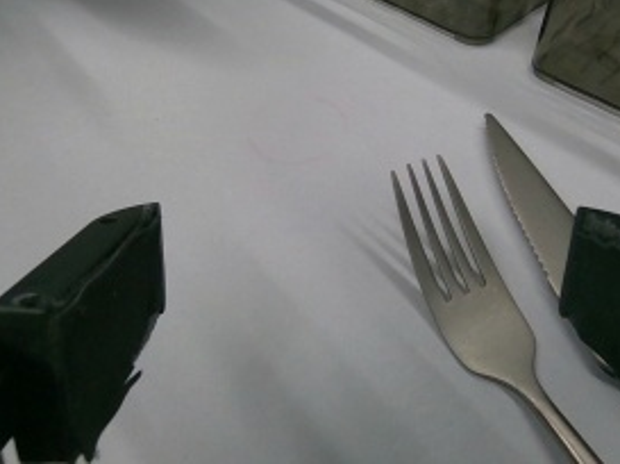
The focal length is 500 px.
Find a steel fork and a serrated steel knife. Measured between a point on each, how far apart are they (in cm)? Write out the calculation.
Steel fork: pixel (468, 294), depth ≈ 14.0 cm
Serrated steel knife: pixel (528, 201), depth ≈ 15.9 cm
Gap across the image ≈ 3.6 cm
Depth gap = 15.9 - 14.0 = 1.9 cm
Total distance = sqrt(gap across the image^2 + depth gap^2) = sqrt(3.6^2 + 1.9^2) = 4.1 cm
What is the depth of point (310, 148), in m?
0.19
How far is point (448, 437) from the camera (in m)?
0.12
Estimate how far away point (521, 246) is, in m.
0.15
